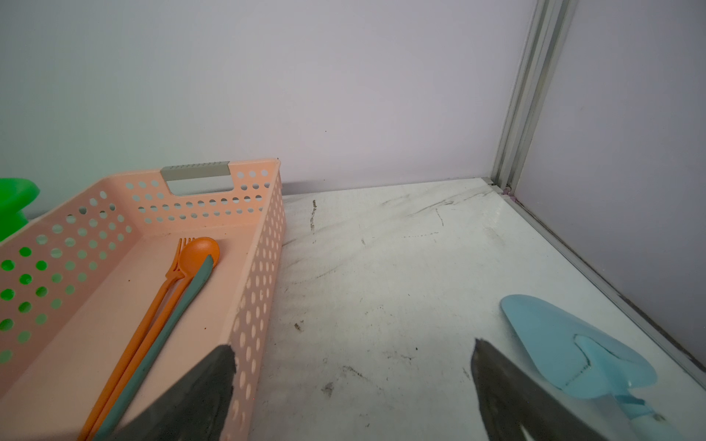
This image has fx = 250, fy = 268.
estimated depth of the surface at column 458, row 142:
41 centimetres.
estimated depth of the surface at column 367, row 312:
22 centimetres.
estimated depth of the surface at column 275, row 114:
37 centimetres.
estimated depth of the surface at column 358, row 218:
34 centimetres.
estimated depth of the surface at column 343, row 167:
41 centimetres.
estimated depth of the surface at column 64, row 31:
30 centimetres.
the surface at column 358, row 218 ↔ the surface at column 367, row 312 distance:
14 centimetres.
